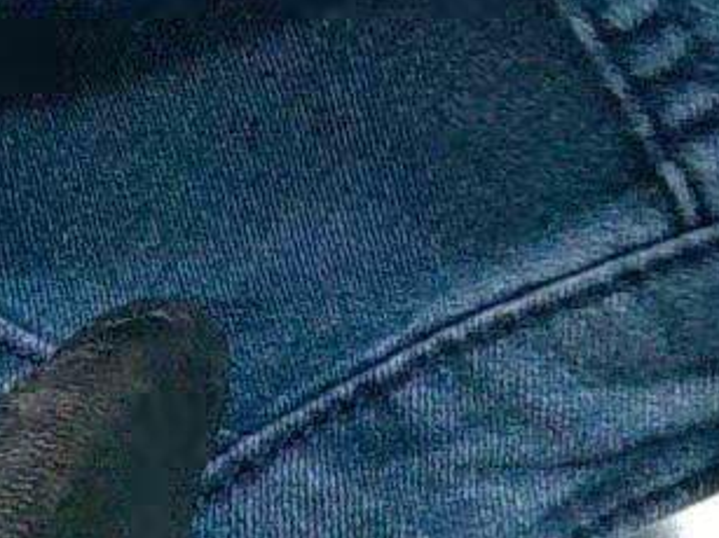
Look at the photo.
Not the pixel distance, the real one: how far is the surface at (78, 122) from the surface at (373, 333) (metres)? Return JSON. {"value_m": 0.038}
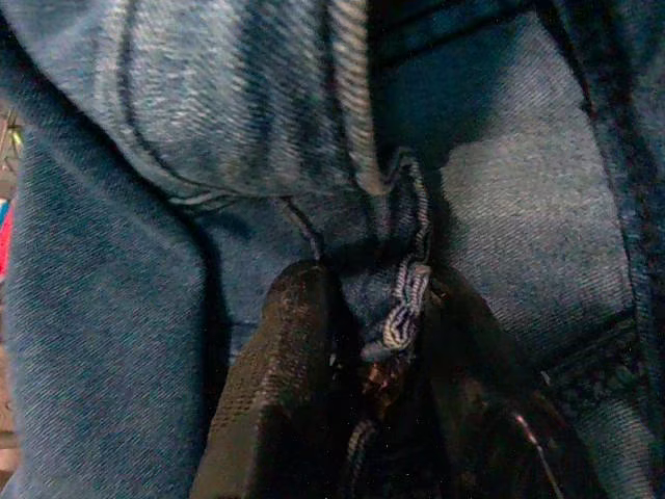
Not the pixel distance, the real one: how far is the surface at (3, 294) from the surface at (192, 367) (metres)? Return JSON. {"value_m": 0.046}
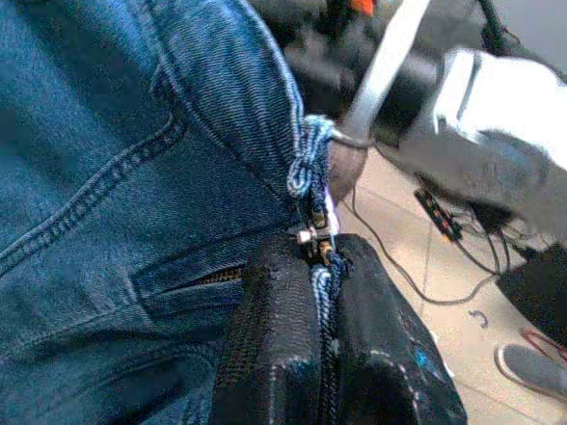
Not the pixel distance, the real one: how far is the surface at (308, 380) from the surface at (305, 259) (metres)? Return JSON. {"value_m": 0.026}
